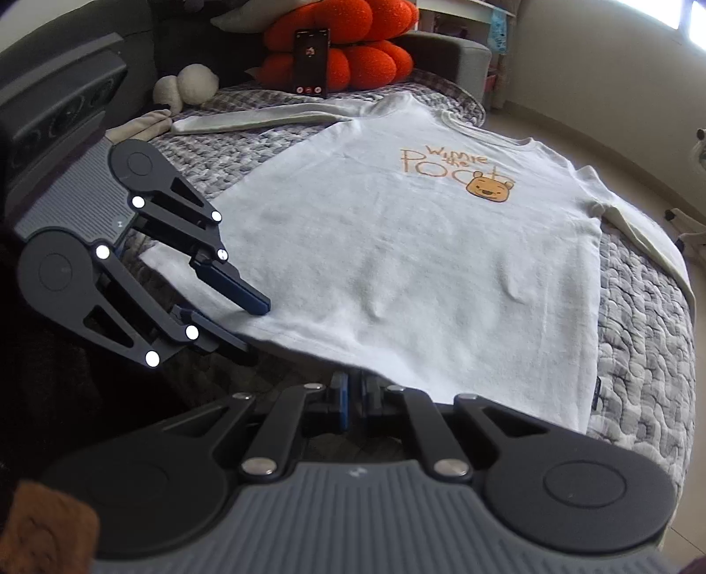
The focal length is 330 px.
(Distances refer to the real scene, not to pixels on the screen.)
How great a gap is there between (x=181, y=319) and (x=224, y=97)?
61.0 cm

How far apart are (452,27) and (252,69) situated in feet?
5.149

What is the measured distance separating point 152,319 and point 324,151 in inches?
10.82

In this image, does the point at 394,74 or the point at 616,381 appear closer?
the point at 616,381

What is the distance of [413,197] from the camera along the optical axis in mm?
282

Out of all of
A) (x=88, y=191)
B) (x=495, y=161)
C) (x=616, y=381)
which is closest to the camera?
(x=88, y=191)

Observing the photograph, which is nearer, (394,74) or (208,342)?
(208,342)

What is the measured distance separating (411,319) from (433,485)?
146 millimetres

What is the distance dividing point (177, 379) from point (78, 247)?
0.140 m

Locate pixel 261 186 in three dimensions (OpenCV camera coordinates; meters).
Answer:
(-0.088, -0.101, 0.291)

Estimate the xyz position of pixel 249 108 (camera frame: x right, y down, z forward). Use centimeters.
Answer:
(-19.7, -34.5, 52.5)

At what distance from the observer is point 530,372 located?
16.7 centimetres

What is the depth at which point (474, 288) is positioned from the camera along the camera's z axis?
8.26 inches

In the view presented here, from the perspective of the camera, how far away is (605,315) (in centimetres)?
18.9

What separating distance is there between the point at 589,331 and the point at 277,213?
0.837ft

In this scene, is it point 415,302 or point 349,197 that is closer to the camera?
point 415,302

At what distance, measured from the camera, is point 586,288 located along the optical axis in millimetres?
207

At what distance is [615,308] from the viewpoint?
196 mm

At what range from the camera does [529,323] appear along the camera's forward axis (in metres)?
0.189

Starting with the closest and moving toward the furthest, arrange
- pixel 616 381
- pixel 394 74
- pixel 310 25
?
pixel 616 381, pixel 310 25, pixel 394 74

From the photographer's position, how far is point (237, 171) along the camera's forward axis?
12.51 inches

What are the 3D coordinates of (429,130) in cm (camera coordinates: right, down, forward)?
(9.9, -21.6, 39.2)

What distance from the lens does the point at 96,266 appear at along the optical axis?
117 millimetres
